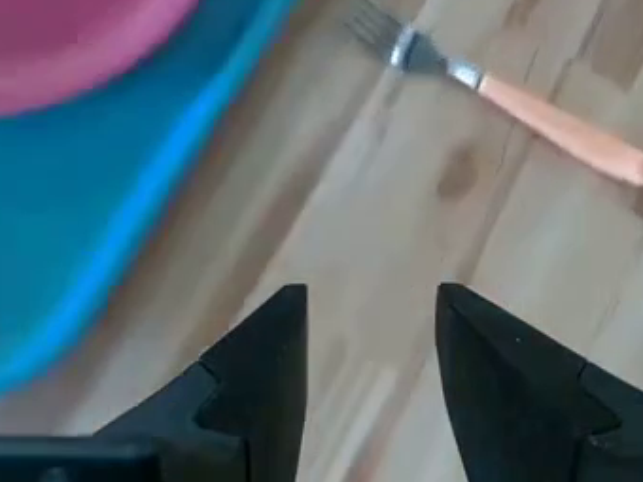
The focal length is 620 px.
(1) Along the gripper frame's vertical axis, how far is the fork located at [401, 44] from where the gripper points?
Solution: Up: 24 mm.
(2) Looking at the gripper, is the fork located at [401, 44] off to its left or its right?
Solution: Right.
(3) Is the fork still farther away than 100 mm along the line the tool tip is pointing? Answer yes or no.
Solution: Yes.
